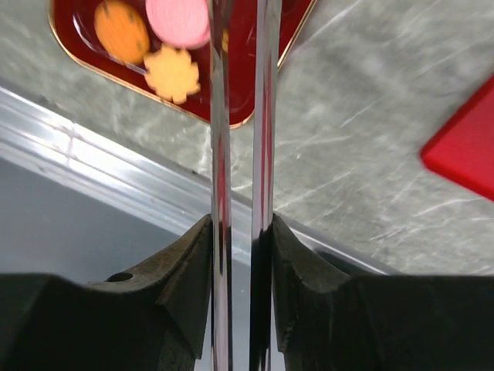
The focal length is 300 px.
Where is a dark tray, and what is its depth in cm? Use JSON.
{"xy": [297, 35], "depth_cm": 22.1}
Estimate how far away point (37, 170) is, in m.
0.336
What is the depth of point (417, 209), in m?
0.318
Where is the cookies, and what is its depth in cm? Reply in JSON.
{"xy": [172, 73], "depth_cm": 24.0}
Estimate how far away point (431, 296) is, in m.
0.032
